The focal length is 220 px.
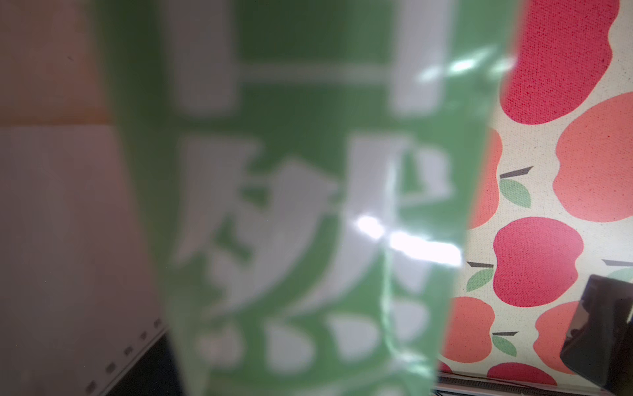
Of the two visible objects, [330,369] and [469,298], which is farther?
[469,298]

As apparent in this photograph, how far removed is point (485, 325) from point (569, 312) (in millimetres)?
143

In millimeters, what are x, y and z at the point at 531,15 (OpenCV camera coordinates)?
(317, -242, 320)

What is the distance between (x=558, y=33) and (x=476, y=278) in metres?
0.404

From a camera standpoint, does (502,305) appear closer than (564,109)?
No

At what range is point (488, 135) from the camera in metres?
0.376

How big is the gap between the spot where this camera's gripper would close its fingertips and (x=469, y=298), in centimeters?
53.3

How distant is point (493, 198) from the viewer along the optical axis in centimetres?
40.2

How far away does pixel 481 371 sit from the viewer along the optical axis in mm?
528

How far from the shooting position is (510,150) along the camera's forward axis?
0.374m

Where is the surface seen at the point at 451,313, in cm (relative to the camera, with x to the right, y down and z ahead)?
(31.3, 25.2, 49.7)

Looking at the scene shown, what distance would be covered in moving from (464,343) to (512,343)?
0.091 meters

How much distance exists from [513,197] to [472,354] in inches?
14.62

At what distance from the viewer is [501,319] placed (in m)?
0.472

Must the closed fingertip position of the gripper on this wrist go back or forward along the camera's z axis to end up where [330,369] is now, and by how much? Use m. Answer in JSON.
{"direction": "back", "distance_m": 0.032}

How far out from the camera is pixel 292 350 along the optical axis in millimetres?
77

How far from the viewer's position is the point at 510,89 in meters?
0.350

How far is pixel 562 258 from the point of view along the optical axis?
40.3 cm

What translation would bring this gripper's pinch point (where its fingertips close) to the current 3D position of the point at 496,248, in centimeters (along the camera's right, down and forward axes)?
(35.6, 4.9, 33.3)

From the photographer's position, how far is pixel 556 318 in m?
0.440

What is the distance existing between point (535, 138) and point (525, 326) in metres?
0.370

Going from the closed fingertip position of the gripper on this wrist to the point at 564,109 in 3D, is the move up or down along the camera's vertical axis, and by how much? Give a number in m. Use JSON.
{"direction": "up", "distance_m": 0.172}

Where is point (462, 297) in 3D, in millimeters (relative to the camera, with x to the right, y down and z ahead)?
(323, 209, 478)

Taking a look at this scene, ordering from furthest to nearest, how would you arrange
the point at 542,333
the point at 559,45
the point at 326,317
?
the point at 542,333, the point at 559,45, the point at 326,317

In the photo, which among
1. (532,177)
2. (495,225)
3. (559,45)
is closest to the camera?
(559,45)

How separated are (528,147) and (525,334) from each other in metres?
0.377

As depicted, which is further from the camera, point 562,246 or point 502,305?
point 502,305
